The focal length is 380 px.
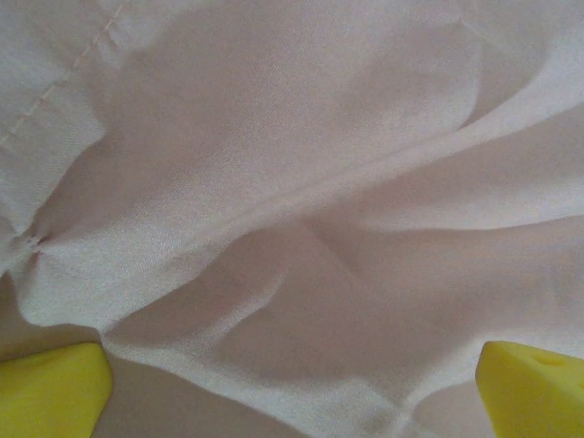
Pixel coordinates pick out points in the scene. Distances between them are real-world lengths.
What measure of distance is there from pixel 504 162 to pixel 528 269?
4.4 centimetres

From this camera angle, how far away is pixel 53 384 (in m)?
0.07

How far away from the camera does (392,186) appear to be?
117mm

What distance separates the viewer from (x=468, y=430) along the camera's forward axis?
0.472ft

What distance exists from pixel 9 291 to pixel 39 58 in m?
0.05

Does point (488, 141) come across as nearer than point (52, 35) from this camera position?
No

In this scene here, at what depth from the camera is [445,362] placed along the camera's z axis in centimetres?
13.5

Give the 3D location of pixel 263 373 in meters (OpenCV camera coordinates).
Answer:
(-0.008, 0.045, 0.109)

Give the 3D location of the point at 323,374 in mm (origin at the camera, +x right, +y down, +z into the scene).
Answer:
(10, 49, 117)

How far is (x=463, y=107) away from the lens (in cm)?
12.4

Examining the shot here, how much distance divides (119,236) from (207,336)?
3.5cm

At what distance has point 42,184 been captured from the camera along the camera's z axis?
83mm

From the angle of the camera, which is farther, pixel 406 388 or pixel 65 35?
pixel 406 388

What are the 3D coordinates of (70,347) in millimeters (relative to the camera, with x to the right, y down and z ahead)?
(-51, 30, 84)

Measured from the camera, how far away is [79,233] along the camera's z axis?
87mm

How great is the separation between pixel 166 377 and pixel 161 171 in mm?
54

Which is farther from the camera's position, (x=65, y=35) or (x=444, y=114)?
(x=444, y=114)

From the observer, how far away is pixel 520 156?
13.6 cm

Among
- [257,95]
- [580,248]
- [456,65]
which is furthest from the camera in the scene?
[580,248]

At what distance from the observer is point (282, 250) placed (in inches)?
4.19

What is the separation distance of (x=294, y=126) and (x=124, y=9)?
0.160ft

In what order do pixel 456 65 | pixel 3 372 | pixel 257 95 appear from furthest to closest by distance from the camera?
pixel 456 65 → pixel 257 95 → pixel 3 372

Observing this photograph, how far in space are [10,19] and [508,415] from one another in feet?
0.45
